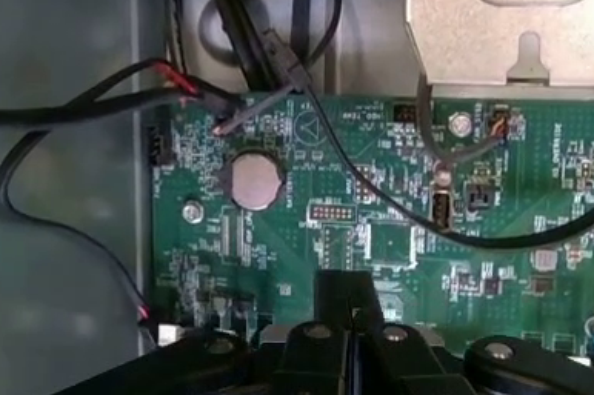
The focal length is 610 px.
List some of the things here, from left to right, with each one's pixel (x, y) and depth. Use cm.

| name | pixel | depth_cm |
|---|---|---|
| black plastic connector | [222, 103] | 18.4 |
| black plastic connector | [286, 63] | 16.6 |
| black plastic connector | [440, 200] | 19.4 |

